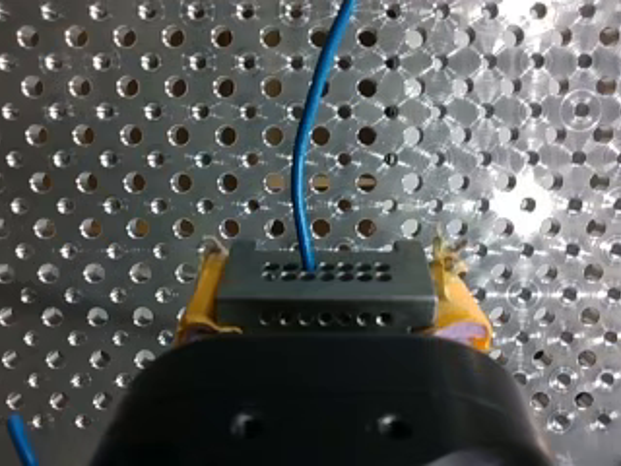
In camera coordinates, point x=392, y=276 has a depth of 4.6 inches.
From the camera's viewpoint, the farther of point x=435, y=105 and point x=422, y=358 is point x=435, y=105.
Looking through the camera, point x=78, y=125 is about 10.0 inches away.
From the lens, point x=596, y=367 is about 10.8 inches away.
